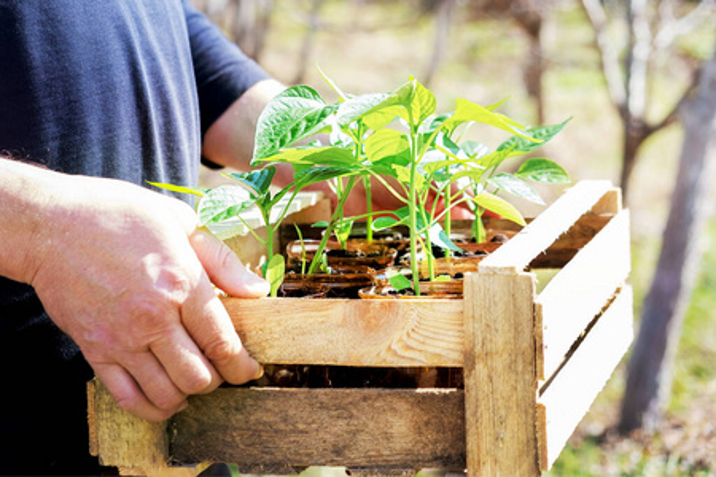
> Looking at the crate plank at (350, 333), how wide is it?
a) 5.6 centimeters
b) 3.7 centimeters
a
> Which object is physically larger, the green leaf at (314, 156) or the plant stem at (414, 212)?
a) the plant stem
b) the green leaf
a
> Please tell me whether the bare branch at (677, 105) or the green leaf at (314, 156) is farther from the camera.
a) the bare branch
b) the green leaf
a
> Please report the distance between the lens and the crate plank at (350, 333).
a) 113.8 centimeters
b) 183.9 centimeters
a
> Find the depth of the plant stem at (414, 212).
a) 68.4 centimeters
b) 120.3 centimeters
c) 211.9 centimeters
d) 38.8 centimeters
b
